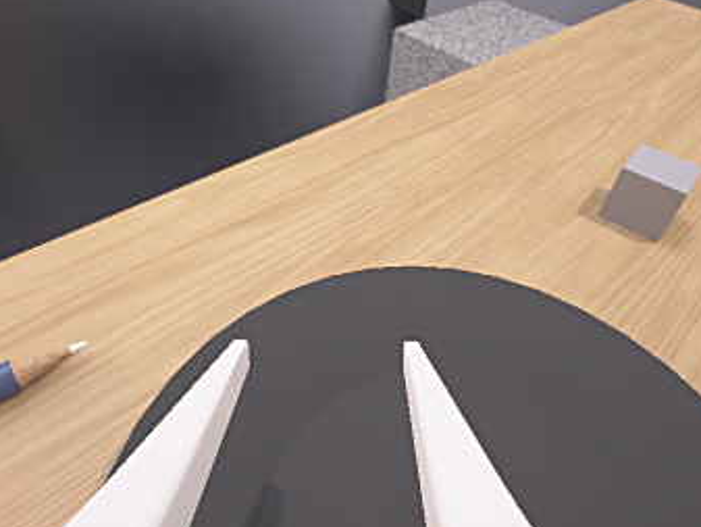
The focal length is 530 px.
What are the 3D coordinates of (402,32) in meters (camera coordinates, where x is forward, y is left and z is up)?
(1.352, -0.137, 0.609)

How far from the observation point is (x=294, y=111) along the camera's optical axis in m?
1.65

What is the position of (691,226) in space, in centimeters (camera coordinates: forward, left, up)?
(34.5, -22.8, 2.5)

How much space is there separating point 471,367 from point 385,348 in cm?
4.1

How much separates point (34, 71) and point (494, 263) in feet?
6.17

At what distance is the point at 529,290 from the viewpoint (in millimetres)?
265

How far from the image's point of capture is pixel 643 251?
32.3 centimetres

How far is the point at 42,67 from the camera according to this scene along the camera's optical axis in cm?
171.8

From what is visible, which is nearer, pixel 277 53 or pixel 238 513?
pixel 238 513

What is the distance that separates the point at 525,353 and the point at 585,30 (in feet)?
1.66

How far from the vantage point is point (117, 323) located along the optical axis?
0.835 ft

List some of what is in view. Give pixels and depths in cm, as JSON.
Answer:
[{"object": "plate", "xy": [552, 432], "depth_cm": 22.7}, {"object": "block", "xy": [650, 192], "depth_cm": 31.5}]

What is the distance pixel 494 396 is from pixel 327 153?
20.9 centimetres

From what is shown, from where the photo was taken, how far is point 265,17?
7.157 feet

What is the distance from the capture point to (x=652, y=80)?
0.51 metres

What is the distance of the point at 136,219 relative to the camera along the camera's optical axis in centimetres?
30.7
